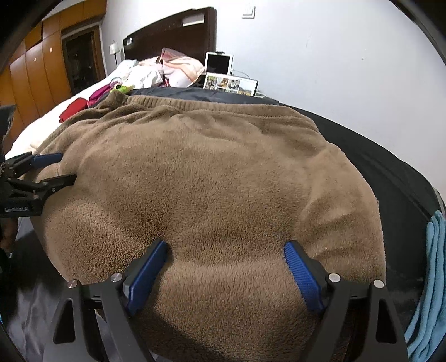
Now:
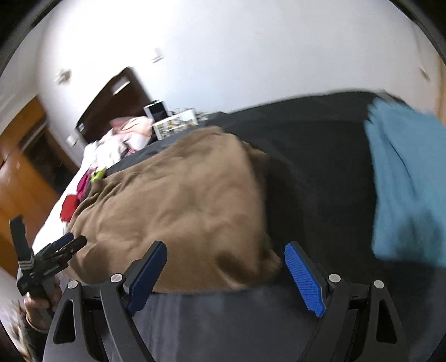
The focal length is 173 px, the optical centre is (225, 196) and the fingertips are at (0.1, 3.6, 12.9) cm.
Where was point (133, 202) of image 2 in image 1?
[157, 153]
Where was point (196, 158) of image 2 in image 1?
[282, 145]
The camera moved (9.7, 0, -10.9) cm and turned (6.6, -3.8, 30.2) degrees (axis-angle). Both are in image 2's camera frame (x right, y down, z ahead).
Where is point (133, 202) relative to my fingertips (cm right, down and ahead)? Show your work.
Match in image 1: (157, 153)
Lens distortion: too large to triangulate
Depth ≈ 26.8 cm
Right of the camera ≈ -15.9 cm
Down from the camera ≈ 1.1 cm
Offset = (right, down, depth) - fingertips = (-15.9, 1.1, 26.8) - (0.1, 3.6, 12.9) = (-16.0, -2.5, 13.9) cm
Between the fingers? no
